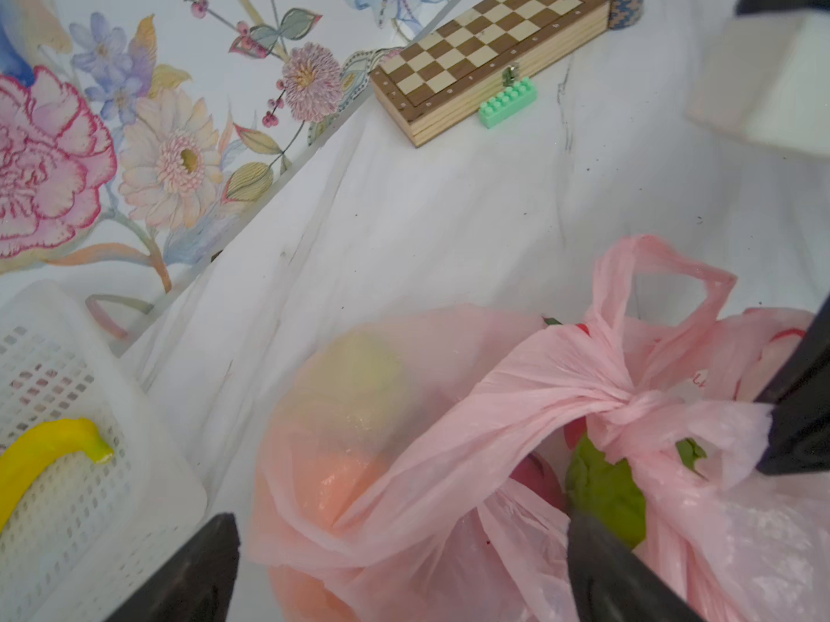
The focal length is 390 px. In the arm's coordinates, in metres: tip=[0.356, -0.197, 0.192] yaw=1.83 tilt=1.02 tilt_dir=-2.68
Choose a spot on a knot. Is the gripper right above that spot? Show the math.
Knot: at (629, 406)
Going straight down, the gripper lands at: (492, 546)
Gap right in the picture ≈ 0.068 m
Gap up in the picture ≈ 0.039 m
Picture right, in the arm's axes = (cos(yaw), sin(yaw)) = (cos(1.83), sin(1.83)) = (-0.256, 0.967)
Picture up, in the arm's axes = (-sin(yaw), cos(yaw)) = (-0.967, -0.256)
Move = gap right × picture right + gap up × picture up = 0.068 × (-0.256, 0.967) + 0.039 × (-0.967, -0.256) = (-0.055, 0.056) m
Goal = tip + move = (0.356, -0.197) + (-0.055, 0.056) = (0.301, -0.141) m
Distance to move = √((-0.055)² + 0.056²) = 0.078 m
Lined up (within 0.02 m)? 0.078 ≥ 0.02, so no
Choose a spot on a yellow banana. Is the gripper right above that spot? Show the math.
Yellow banana: at (16, 489)
Going straight down, the gripper lands at: (492, 546)
Gap right in the picture ≈ -0.415 m
Gap up in the picture ≈ 0.043 m
Picture right, in the arm's axes = (cos(yaw), sin(yaw)) = (cos(1.83), sin(1.83)) = (-0.256, 0.967)
Picture up, in the arm's axes = (-sin(yaw), cos(yaw)) = (-0.967, -0.256)
Move = gap right × picture right + gap up × picture up = -0.415 × (-0.256, 0.967) + 0.043 × (-0.967, -0.256) = (0.065, -0.412) m
Goal = tip + move = (0.356, -0.197) + (0.065, -0.412) = (0.421, -0.609) m
Distance to move = √(0.065² + (-0.412)²) = 0.417 m
Lined up (within 0.02 m)? 0.417 ≥ 0.02, so no
